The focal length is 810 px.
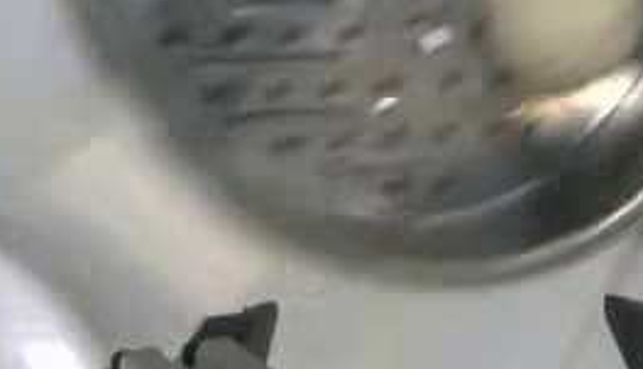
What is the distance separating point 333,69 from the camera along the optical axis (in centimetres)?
33.9

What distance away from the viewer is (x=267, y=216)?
11.73 inches

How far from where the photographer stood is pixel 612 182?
322mm

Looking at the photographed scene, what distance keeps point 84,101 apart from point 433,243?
0.226m

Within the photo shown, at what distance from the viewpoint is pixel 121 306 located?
47.7 centimetres

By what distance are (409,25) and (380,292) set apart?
22.3cm

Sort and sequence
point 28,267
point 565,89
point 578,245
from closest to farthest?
point 578,245, point 565,89, point 28,267

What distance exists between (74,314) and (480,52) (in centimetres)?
25.6

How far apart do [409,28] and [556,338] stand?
0.303 m

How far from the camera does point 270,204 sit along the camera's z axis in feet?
1.002

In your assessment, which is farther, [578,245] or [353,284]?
[353,284]

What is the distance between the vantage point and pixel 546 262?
0.308 meters

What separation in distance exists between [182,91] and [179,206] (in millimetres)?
165

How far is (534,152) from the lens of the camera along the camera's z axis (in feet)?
1.154

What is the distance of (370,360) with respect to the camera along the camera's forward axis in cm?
52.4

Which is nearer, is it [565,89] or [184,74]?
[184,74]

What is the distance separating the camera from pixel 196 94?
324 millimetres

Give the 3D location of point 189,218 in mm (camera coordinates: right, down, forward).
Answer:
(-74, 19, 479)

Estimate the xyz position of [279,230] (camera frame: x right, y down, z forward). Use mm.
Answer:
(-14, 16, 295)

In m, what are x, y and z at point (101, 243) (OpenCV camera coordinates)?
(-0.120, 0.032, 0.468)

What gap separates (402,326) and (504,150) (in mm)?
203

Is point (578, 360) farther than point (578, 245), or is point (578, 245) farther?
point (578, 360)

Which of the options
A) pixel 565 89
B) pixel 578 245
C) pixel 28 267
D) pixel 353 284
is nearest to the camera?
pixel 578 245
